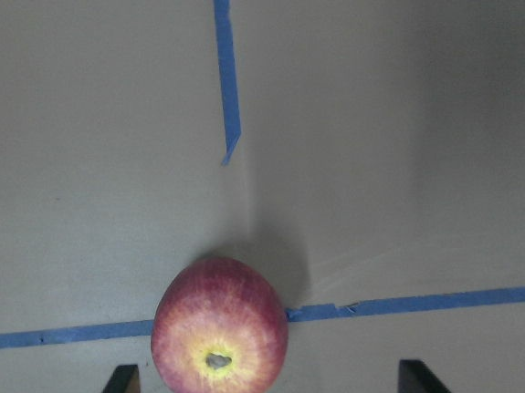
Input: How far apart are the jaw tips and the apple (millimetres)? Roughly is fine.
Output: 44 millimeters
